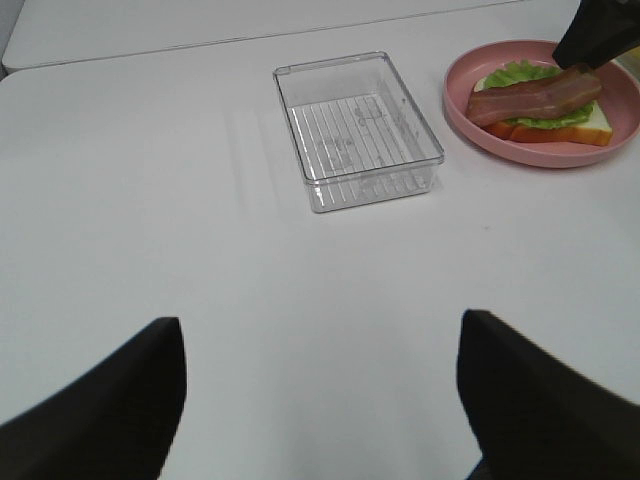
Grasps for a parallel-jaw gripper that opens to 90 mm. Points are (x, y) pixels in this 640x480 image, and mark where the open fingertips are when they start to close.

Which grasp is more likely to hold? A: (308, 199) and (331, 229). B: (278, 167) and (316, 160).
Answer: B

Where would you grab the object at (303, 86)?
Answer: [[280, 165], [312, 155]]

